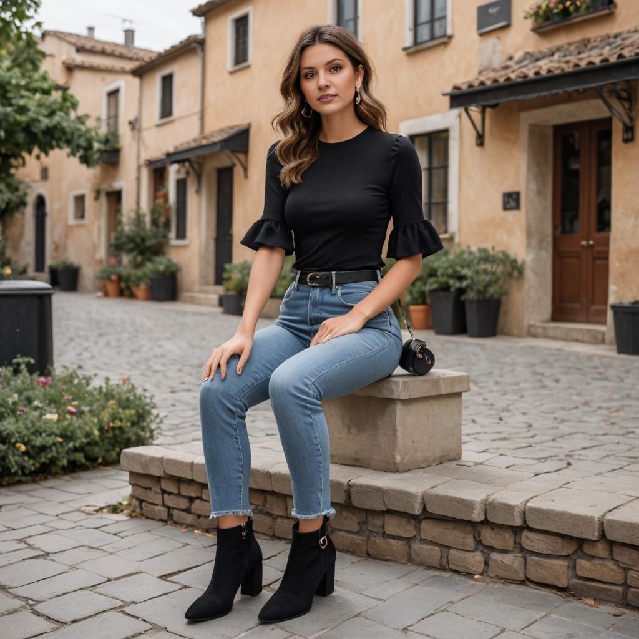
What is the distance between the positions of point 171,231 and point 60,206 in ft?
23.6

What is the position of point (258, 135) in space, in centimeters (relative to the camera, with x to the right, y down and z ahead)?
(-115, -346, 1631)

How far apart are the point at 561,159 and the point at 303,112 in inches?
337

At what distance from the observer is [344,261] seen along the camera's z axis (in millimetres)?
3092

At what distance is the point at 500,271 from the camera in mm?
11078

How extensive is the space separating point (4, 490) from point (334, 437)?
187 centimetres

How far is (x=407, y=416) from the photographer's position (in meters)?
3.29

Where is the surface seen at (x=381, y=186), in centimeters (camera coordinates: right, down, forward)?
(22, -47, 307)

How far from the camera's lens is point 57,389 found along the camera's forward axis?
4887 mm

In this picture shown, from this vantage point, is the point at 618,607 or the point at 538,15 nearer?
the point at 618,607

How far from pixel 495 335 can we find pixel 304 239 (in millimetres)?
8444

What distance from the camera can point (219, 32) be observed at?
57.6 feet

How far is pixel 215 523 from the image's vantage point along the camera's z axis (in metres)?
3.57

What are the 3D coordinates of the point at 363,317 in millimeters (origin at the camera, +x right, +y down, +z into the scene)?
(150, -7, 2959)

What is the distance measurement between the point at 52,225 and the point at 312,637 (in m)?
24.4

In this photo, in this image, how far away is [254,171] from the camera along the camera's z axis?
54.2ft

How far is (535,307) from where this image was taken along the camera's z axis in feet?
36.3

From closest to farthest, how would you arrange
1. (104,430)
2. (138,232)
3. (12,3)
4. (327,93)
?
(327,93) < (104,430) < (12,3) < (138,232)

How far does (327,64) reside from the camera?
3.07m

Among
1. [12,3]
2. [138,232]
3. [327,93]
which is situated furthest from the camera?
[138,232]

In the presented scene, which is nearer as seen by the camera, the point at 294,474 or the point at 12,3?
the point at 294,474

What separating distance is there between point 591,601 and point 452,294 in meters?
8.60

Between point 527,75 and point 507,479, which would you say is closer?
point 507,479
